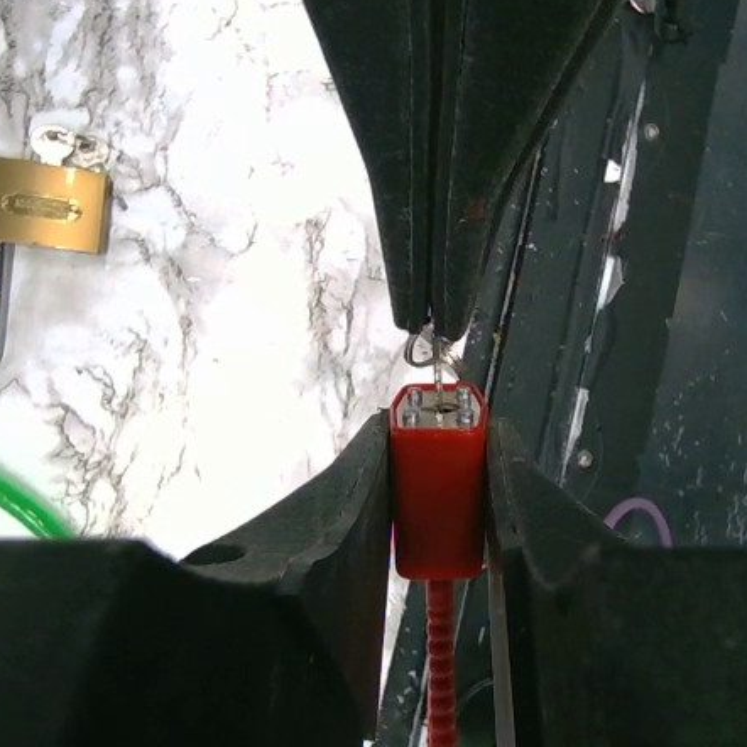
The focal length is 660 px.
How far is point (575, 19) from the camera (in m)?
0.073
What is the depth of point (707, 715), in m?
0.030
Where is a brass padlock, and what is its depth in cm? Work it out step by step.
Pixel: (41, 205)
Opposite edges: (43, 246), (52, 165)
Size in pixels = √((52 - 43)² + (246 - 165)²) = 81 px
Real size ≈ 4.4 cm
Distance from the camera = focal length · real size / size in pixels = 660 · 4.4 / 81 = 35.9 cm
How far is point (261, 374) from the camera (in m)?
0.404
